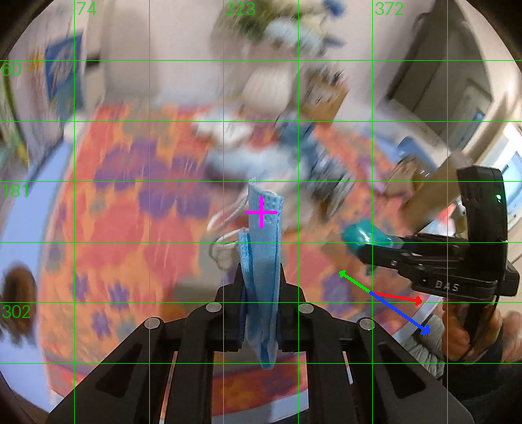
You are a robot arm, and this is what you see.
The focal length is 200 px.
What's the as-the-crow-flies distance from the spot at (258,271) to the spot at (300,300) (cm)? I'd say 2.4 centimeters.
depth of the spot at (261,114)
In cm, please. That's 35.8 centimeters.
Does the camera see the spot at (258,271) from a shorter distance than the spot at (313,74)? yes
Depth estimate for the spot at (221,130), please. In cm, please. 27.9 centimeters.
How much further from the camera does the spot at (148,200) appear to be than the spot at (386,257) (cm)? Depth difference is 5.6 centimeters.
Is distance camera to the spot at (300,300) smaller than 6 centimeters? no
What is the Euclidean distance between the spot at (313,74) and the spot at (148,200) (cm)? Estimated: 47.1 centimeters.
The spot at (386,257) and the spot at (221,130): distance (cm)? Estimated: 27.0 centimeters.
